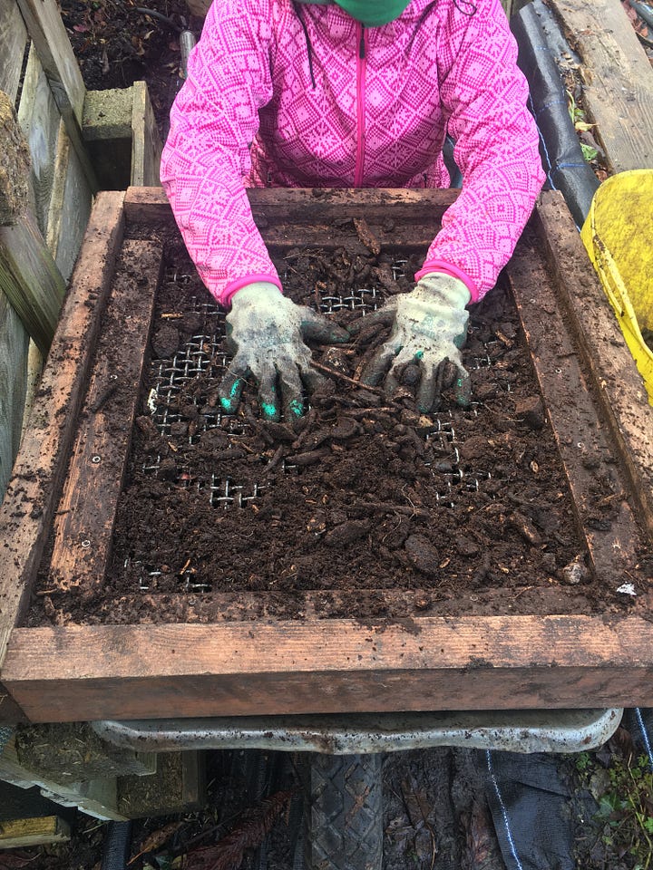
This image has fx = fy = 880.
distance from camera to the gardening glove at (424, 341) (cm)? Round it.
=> 111cm
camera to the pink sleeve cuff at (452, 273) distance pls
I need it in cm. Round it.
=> 115cm
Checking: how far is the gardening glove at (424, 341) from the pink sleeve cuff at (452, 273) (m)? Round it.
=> 0.11m
